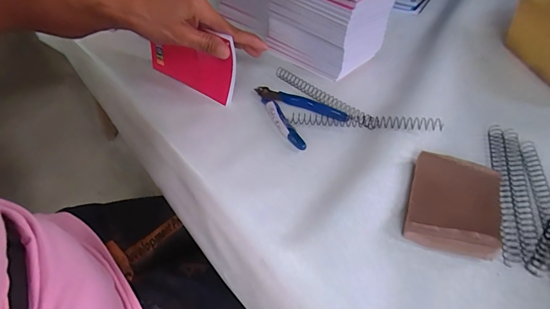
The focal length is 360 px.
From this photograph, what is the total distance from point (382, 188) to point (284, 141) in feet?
0.366

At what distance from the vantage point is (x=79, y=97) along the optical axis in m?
1.795

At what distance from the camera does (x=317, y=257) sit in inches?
10.63

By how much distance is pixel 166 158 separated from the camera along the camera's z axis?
1.281 feet

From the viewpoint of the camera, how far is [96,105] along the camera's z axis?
174.9cm

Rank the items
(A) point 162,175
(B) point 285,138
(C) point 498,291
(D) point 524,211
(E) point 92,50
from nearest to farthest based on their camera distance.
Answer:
(C) point 498,291 → (D) point 524,211 → (B) point 285,138 → (A) point 162,175 → (E) point 92,50

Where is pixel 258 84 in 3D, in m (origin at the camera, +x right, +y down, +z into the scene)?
(-0.020, -0.086, 0.438)

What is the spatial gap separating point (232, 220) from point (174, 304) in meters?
0.153

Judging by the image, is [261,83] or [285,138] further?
[261,83]

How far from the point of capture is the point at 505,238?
0.275 m

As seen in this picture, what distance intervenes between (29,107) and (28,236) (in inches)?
72.84

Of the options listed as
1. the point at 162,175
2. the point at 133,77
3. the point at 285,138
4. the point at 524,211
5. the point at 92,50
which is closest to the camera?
the point at 524,211

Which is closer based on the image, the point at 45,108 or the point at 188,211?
the point at 188,211

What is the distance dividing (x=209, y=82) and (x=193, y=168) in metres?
0.113

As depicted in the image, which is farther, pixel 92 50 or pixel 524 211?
pixel 92 50

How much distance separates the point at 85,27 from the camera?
0.350 m

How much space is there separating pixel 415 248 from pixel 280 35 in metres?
0.326

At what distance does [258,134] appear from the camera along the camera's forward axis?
15.09 inches

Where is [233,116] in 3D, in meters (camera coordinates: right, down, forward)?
(-0.048, -0.043, 0.405)

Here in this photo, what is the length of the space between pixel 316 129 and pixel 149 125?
19.5 centimetres

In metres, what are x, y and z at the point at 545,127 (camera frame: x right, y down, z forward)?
(0.281, -0.028, 0.370)

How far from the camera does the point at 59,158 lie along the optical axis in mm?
1689

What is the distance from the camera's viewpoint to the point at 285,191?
32.1cm
